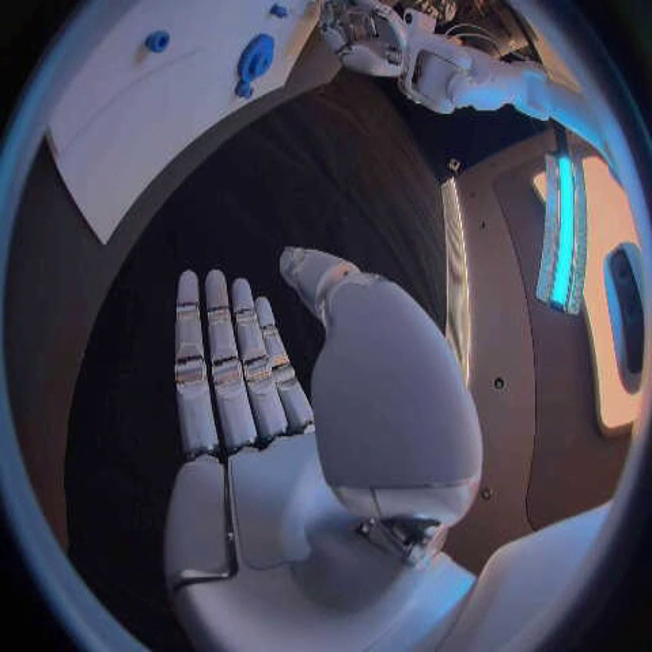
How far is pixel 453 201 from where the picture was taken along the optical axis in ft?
5.409
